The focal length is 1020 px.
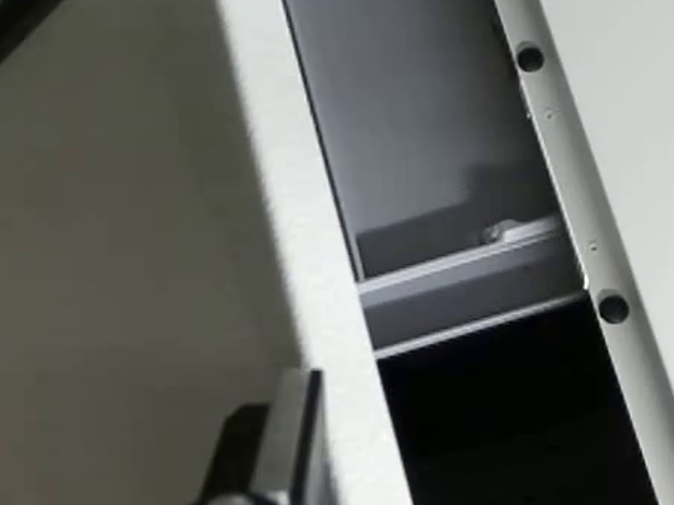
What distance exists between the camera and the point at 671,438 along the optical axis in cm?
48.2

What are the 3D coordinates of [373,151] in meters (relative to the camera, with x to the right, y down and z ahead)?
(0.023, -0.061, 0.614)

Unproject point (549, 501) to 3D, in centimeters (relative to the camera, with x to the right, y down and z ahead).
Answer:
(11.5, 13.5, 54.2)

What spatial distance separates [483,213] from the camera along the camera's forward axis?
23.20 inches

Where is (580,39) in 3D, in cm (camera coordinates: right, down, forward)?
(13.2, -11.5, 54.5)

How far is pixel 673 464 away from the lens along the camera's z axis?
1.568 feet

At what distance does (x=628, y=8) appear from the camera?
1.783 ft

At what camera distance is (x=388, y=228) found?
0.599 meters

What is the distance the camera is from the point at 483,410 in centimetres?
57.3

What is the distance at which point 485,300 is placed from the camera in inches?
22.55

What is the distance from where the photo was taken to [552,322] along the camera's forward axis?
1.875 feet

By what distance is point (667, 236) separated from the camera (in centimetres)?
50.6
